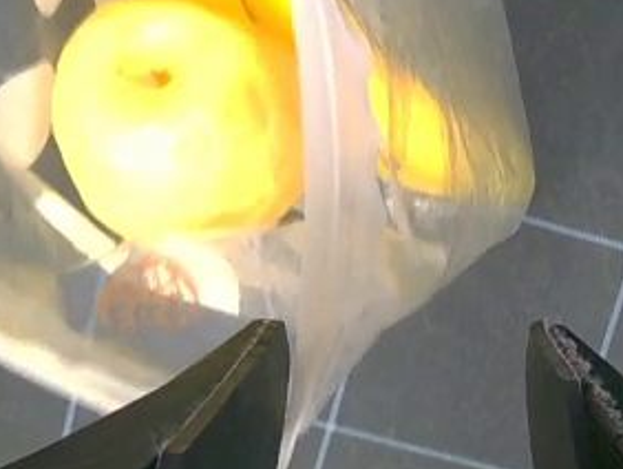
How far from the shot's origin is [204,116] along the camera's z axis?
226mm

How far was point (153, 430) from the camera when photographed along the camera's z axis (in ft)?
0.31

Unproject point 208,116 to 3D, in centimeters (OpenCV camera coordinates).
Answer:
(-2.6, -3.0, 22.6)

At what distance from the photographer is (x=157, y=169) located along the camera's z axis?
22.9 centimetres

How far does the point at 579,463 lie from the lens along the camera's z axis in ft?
0.33

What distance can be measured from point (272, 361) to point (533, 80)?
24.9 cm

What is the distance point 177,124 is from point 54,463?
14.9 centimetres

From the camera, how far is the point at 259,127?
0.23 meters

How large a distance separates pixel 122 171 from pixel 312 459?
189mm

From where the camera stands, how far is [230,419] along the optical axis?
106 millimetres

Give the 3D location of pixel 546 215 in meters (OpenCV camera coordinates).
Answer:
(0.098, -0.008, 0.354)

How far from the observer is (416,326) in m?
0.36

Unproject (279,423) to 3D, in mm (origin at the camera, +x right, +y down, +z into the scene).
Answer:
(-5, 30, 140)

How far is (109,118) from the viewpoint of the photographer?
0.23 m

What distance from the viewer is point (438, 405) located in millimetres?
367
